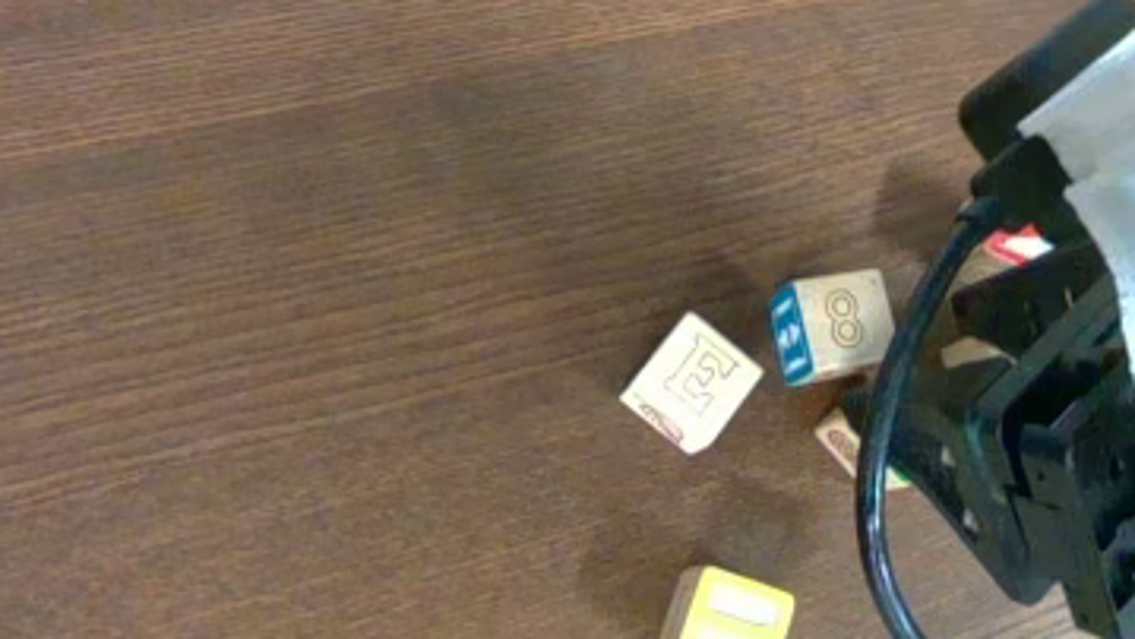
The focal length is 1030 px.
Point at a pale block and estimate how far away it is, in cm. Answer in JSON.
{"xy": [690, 384], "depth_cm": 31.6}
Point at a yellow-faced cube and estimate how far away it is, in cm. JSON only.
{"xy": [728, 615], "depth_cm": 30.7}
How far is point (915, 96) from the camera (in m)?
0.387
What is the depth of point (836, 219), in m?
0.371
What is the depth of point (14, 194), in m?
0.310
